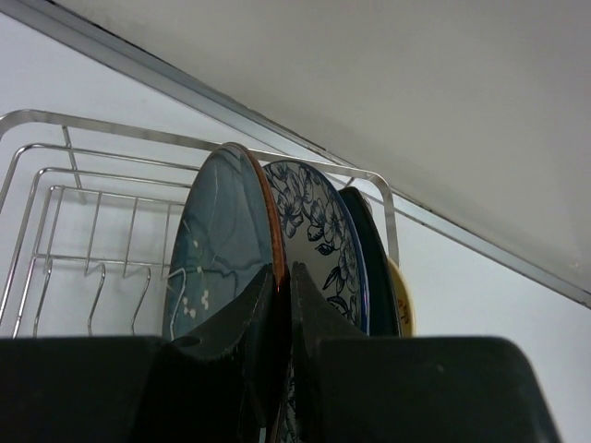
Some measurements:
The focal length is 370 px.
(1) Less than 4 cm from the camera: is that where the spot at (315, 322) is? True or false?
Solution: false
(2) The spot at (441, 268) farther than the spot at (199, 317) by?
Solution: Estimated 24.5 cm.
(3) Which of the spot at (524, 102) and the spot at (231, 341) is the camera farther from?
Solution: The spot at (524, 102) is further away.
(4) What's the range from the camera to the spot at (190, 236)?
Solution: The depth is 25.0 cm.
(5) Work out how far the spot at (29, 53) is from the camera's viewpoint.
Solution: That's 36.7 cm.
